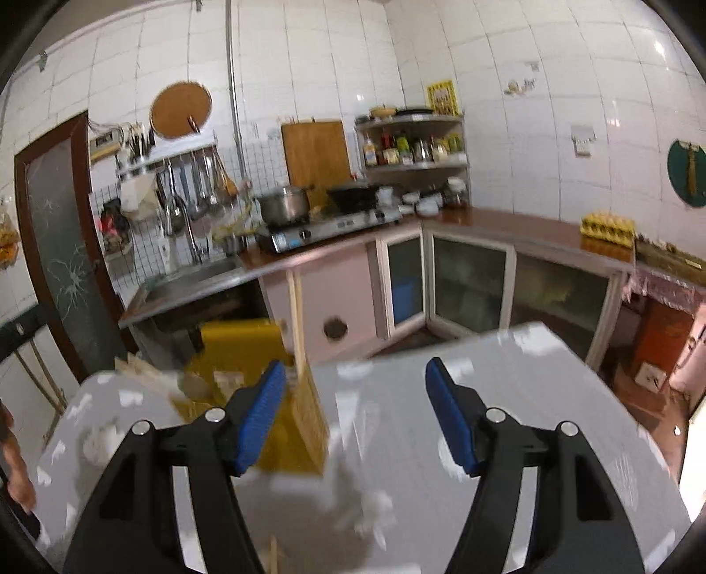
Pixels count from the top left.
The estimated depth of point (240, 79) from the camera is 1.14 m.
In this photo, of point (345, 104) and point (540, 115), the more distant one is point (345, 104).
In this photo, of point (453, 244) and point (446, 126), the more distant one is point (446, 126).
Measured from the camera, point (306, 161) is 1.52 m away.
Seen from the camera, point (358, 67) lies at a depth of 1.50 m.
